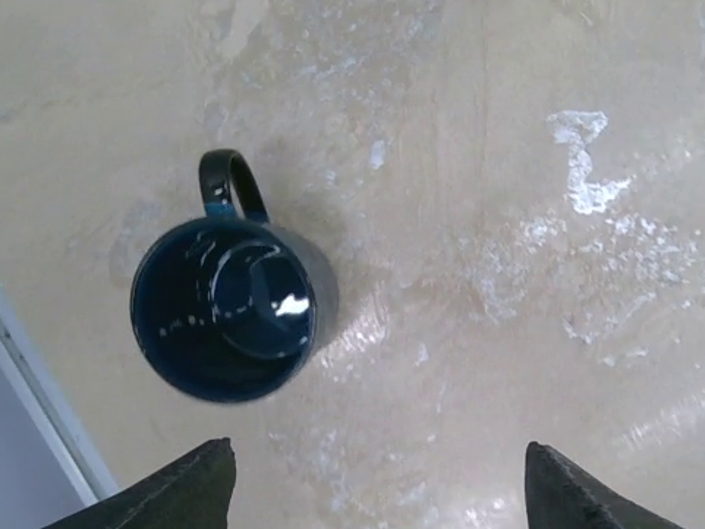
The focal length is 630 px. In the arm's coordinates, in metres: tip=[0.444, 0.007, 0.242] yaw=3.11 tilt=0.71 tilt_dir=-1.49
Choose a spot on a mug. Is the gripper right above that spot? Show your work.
Mug: at (232, 301)
Going straight down, the gripper lands at: (432, 339)
Error right in the picture ~ -0.117 m
Error up in the picture ~ 0.021 m
Picture right, in the arm's axes = (cos(yaw), sin(yaw)) = (cos(3.11), sin(3.11)) = (-1.000, 0.032)
Picture up, in the arm's axes = (-sin(yaw), cos(yaw)) = (-0.032, -1.000)
Move = error right * picture right + error up * picture up = -0.117 * (-1.000, 0.032) + 0.021 * (-0.032, -1.000) = (0.116, -0.025) m
Goal = tip + move = (0.444, 0.007) + (0.116, -0.025) = (0.560, -0.018) m
Length of the move = sqrt(0.116**2 + (-0.025)**2) = 0.119 m
Lined up (within 0.02 m)? 0.119 >= 0.02, so no
